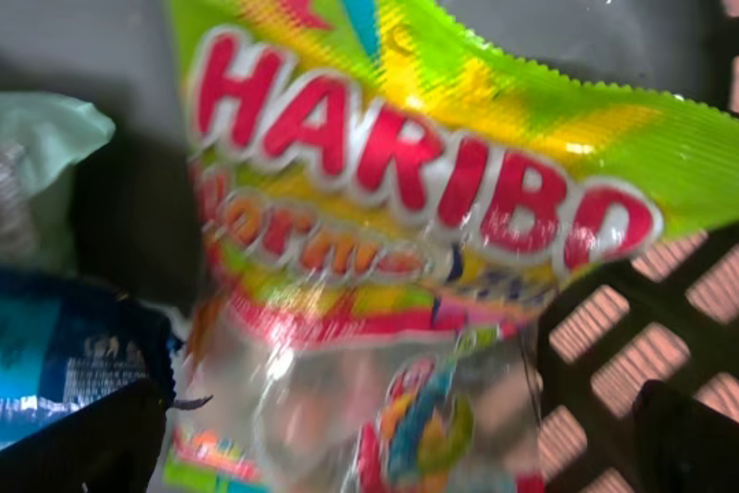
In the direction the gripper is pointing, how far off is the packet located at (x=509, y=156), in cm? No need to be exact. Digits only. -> 6
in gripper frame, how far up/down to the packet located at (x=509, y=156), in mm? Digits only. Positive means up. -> 38
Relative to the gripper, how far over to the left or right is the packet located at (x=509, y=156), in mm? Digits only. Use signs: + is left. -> -36
